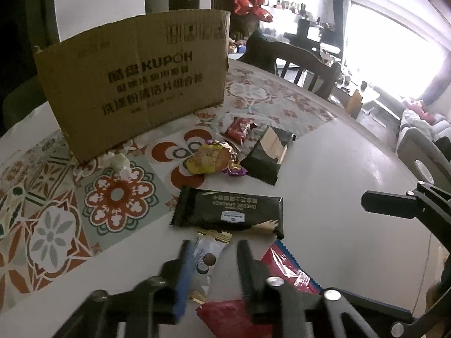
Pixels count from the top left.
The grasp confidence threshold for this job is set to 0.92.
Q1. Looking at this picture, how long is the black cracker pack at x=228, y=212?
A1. 3.5 inches

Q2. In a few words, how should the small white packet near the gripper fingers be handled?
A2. Grip it gently without crushing it.

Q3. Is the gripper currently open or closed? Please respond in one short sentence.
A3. The gripper is open.

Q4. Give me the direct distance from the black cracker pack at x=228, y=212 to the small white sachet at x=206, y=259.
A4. 1.6 inches

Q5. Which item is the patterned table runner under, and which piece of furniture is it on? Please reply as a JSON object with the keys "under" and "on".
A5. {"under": "cardboard box", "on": "table"}

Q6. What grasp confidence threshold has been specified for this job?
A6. 0.92

